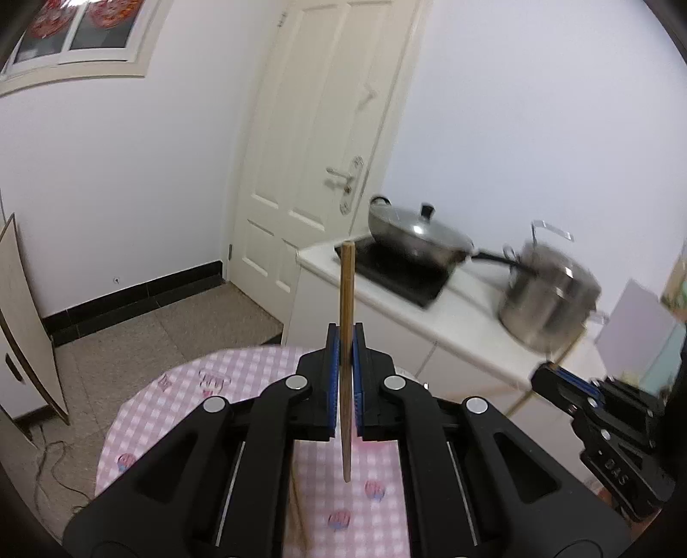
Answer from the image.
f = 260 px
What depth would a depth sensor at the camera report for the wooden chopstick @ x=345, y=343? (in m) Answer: About 0.107 m.
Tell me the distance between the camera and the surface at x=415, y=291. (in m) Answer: About 0.579 m.
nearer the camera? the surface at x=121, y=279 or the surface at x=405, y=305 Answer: The surface at x=405, y=305.
